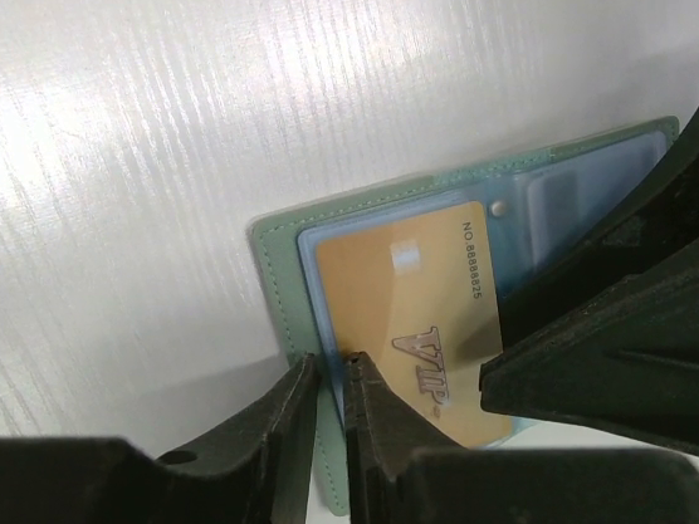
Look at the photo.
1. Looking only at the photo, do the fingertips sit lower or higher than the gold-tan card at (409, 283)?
Lower.
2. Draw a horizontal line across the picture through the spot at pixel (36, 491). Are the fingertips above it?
Yes.
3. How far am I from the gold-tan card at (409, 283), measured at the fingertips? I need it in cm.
3.5 centimeters.
